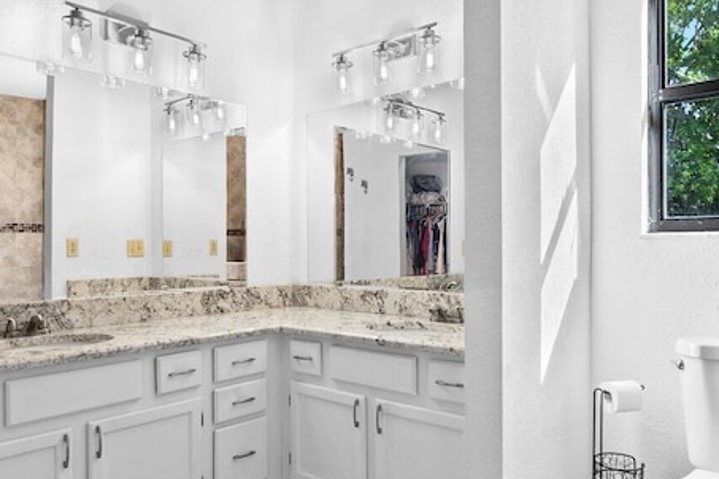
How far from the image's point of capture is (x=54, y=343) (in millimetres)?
2299

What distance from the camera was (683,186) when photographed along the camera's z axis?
7.49 ft

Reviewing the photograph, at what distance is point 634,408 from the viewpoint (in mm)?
2040

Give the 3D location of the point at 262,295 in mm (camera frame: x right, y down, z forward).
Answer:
(-528, 308, 3340)

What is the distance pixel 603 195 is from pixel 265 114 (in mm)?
1879

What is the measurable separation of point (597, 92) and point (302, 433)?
6.08 ft

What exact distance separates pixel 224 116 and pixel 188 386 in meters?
1.45

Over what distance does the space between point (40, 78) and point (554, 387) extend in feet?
7.64

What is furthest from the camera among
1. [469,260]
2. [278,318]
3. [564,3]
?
[278,318]

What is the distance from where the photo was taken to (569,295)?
2150mm

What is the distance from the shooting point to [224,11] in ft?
10.6

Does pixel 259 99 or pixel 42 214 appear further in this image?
pixel 259 99

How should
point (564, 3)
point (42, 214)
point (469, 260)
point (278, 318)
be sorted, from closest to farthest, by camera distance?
point (469, 260)
point (564, 3)
point (42, 214)
point (278, 318)

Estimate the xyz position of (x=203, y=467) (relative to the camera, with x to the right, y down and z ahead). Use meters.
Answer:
(-0.62, 0.91, 2.44)

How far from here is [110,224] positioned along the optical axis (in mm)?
2738

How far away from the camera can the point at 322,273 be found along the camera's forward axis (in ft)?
11.0

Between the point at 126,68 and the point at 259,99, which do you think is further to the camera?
the point at 259,99

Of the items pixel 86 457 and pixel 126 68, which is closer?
pixel 86 457

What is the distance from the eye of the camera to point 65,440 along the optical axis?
2.02 m

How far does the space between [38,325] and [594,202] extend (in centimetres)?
223

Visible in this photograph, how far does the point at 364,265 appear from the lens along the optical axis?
3.17 meters

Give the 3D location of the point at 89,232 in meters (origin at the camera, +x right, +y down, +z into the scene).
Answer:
(-1.17, -0.03, 2.66)

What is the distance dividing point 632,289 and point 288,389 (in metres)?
1.50
